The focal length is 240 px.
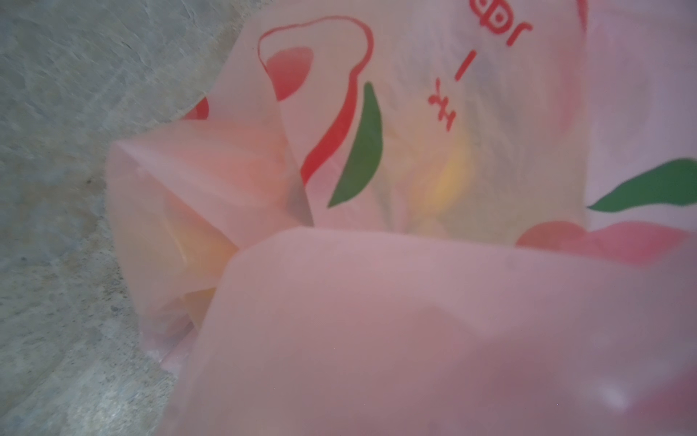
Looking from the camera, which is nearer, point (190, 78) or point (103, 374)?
point (103, 374)

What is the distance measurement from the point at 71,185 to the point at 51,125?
26 mm

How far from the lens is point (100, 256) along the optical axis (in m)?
0.113

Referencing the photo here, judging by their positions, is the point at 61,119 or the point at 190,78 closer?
the point at 61,119

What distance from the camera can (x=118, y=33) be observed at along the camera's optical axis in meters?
0.122

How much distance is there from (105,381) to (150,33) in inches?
6.37

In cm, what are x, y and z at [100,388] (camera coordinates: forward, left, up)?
(11.0, 10.8, -6.7)

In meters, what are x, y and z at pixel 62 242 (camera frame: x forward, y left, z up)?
(0.108, 0.122, -0.005)

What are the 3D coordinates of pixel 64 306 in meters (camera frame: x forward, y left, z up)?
(0.107, 0.120, -0.031)

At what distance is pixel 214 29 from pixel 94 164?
0.094 meters

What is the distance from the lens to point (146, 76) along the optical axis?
0.413 ft

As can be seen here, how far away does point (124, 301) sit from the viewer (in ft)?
0.381

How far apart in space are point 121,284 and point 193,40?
4.99 inches

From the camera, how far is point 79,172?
112mm

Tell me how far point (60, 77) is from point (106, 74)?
1.7 centimetres

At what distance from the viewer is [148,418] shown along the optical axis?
0.117 meters

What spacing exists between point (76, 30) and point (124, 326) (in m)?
0.132

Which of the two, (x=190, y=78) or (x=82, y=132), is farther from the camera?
(x=190, y=78)

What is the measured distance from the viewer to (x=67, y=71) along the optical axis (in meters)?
0.113

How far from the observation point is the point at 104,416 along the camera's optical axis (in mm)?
110

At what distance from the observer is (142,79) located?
0.125 meters
